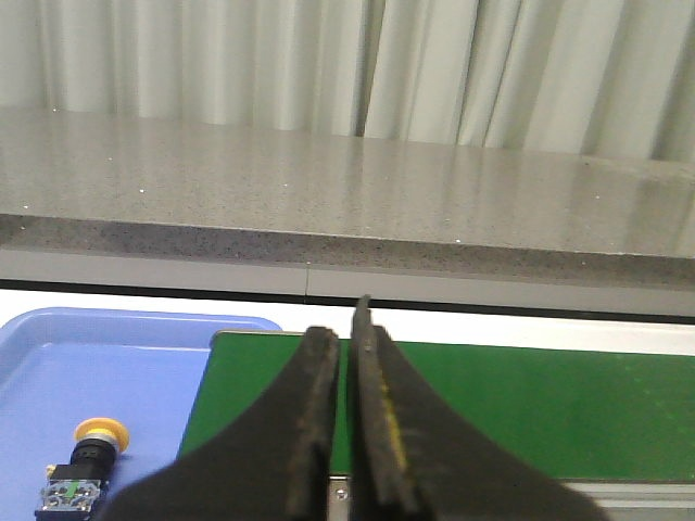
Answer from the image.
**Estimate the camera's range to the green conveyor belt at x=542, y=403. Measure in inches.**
about 16.0 inches

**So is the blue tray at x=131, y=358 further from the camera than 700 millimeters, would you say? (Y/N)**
N

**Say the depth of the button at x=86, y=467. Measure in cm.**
about 37.0 centimeters

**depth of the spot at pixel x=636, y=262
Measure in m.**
about 0.650 meters

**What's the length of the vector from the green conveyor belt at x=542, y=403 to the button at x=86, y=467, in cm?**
about 33.1 centimeters

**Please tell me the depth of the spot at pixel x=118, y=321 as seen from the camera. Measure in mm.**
about 531 millimeters

